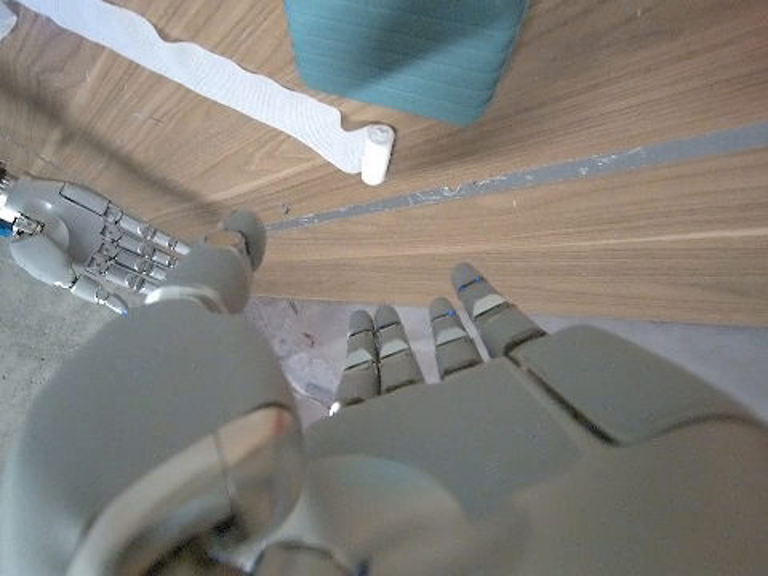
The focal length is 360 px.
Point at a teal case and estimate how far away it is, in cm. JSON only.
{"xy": [407, 55], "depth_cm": 18.1}
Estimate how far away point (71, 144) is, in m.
0.518
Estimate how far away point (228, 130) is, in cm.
36.6
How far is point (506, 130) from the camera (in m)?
0.257
